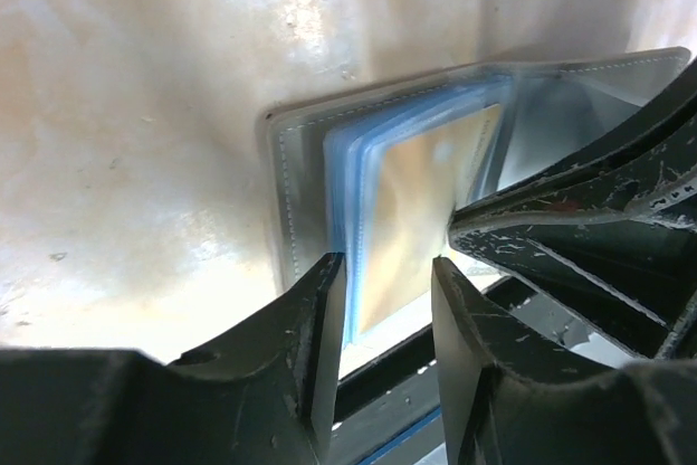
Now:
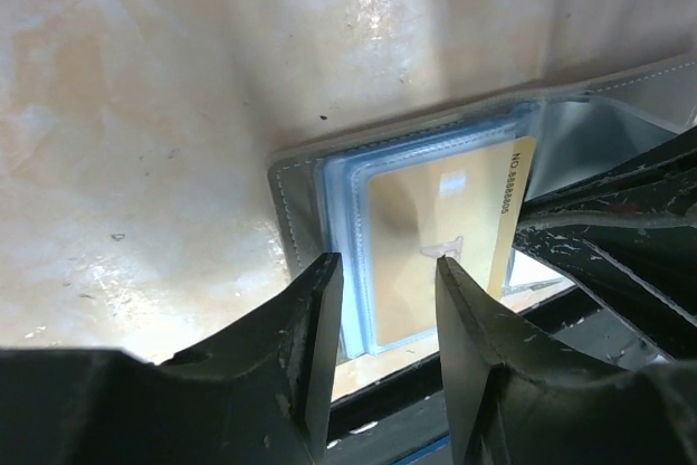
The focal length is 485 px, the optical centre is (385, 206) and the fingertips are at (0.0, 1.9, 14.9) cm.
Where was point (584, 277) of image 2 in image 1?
[529, 274]
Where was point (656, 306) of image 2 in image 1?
[598, 294]
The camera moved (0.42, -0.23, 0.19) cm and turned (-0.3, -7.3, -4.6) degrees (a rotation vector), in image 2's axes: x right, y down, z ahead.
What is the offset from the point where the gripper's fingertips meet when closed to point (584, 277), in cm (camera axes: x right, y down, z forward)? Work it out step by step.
Same point in image 1: (529, 274)
Lens distortion: too large to triangulate
Depth: about 16.2 cm
Right of the camera = (x - centre x) * depth / focal length = (584 - 385) * 16.2 / 485 = 6.6 cm
Down from the camera = (y - centre y) * depth / focal length = (277 - 206) * 16.2 / 485 = 2.4 cm
Offset = (right, down, depth) - fingertips = (6.6, 2.4, 16.2) - (0.0, 1.9, 14.9) = (6.6, 0.5, 1.3) cm
Between the fingers? no
